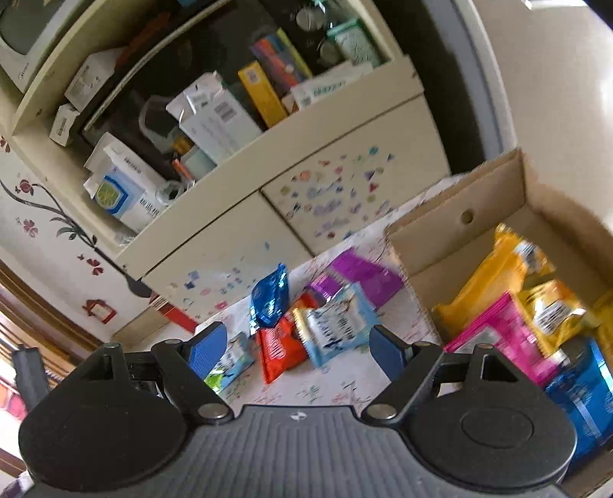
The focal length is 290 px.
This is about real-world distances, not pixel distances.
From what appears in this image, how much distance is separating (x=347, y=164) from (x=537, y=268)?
0.884 ft

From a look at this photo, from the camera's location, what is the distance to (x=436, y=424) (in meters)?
0.05

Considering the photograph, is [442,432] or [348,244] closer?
[442,432]

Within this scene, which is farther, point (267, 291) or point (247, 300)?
point (247, 300)

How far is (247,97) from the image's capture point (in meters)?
0.33

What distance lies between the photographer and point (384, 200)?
16.08 inches

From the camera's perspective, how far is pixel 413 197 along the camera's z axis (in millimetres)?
412

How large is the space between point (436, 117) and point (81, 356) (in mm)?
1705

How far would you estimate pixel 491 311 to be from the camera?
0.18 meters

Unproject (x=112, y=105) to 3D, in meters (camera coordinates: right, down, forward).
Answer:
(-0.299, -0.250, 0.332)

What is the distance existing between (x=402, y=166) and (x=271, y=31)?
0.28 m

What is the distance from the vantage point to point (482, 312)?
192 mm

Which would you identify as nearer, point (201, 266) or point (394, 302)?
point (394, 302)

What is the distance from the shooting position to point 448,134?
0.40 meters

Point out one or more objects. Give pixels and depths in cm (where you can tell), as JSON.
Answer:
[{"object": "pink packet", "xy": [502, 330], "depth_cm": 16.0}, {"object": "cream cabinet", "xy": [345, 161], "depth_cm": 36.4}, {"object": "blue packet", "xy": [586, 390]}, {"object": "cardboard box", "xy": [451, 225], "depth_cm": 27.0}]

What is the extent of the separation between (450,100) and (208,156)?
39.2 cm

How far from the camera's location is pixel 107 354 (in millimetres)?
73

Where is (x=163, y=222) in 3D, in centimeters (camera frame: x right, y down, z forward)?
(-20.0, -5.7, 38.2)
